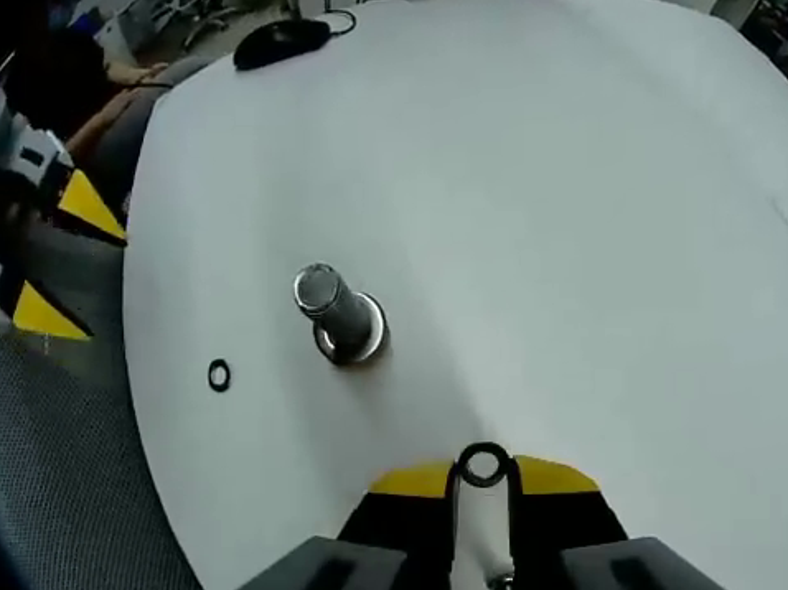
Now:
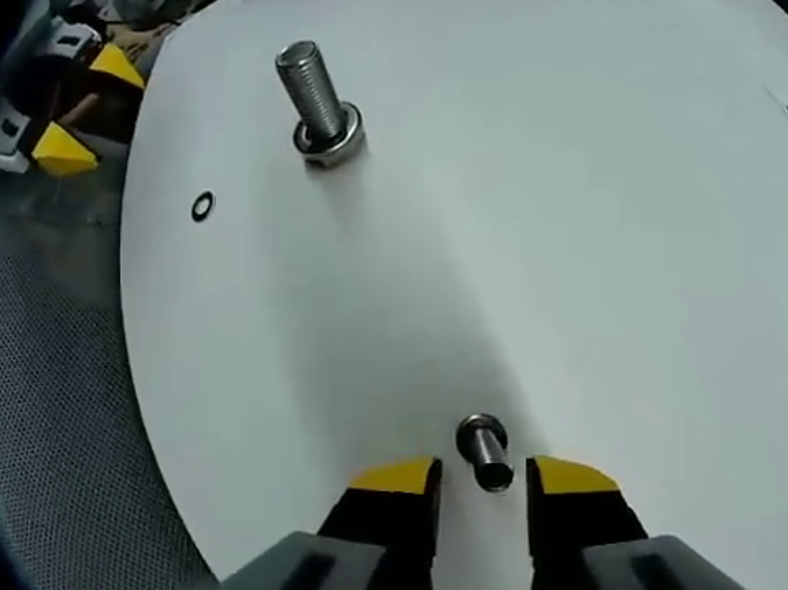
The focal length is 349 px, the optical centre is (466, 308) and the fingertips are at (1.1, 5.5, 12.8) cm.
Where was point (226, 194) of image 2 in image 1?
[243, 366]
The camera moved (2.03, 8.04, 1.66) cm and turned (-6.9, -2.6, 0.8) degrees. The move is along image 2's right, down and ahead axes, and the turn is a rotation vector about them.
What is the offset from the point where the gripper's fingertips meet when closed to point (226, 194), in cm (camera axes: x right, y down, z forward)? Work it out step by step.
In image 1: (243, 366)
Lens distortion: too large to triangulate
Estimated depth ≈ 16.0 cm
Right of the camera ≈ -14.0 cm
Down from the camera ≈ -6.6 cm
From the fingertips = (right, down, depth) - fingertips = (-14.0, -6.6, 16.0) - (1.1, 5.5, 12.8) = (-15.1, -12.1, 3.2) cm
Between the fingers? no
